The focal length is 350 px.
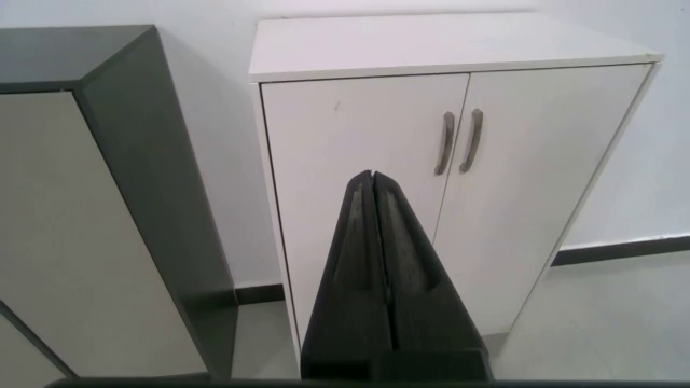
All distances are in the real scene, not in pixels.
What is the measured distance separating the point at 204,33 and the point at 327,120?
336 mm

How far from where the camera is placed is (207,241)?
793 millimetres

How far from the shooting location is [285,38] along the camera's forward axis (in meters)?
0.506

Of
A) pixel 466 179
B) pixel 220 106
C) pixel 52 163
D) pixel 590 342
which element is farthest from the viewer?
pixel 590 342

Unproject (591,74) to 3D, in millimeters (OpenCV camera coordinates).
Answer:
(326, -164, 458)

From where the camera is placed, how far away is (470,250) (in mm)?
641

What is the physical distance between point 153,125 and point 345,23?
35.3 centimetres

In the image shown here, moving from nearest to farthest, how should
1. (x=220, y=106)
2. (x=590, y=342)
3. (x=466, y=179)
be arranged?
1. (x=466, y=179)
2. (x=220, y=106)
3. (x=590, y=342)

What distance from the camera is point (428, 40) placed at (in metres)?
0.496

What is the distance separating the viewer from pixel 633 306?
1050 mm

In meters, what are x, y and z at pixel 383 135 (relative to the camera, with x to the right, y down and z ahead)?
(0.051, -0.085, 0.465)

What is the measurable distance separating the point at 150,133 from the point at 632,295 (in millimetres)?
1372

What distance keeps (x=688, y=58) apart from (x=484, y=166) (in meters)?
0.678

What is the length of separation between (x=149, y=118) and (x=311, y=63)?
0.952 ft

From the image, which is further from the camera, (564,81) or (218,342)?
(218,342)

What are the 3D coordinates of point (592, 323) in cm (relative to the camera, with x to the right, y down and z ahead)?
(72.1, 36.4, 100.8)

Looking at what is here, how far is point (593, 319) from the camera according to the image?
3.343ft

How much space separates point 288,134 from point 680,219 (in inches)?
55.22

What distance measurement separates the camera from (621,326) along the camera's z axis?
1.008 m

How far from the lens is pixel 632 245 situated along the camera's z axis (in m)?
1.180

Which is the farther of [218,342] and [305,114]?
[218,342]

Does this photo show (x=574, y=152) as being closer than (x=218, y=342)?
Yes

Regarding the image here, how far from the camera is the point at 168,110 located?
619mm
